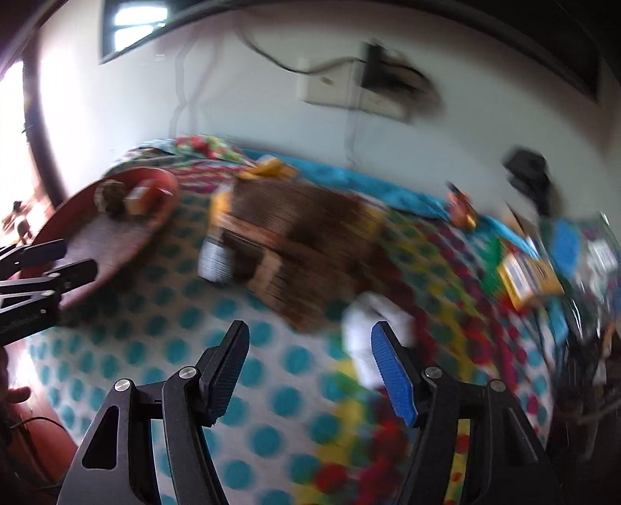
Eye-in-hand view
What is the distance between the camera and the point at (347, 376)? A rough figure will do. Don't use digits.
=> seventeen centimetres
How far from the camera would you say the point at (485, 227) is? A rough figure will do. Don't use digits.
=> thirty-one centimetres
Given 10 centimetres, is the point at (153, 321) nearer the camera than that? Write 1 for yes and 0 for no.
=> 0
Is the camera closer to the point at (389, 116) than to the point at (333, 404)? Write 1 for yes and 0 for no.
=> 0
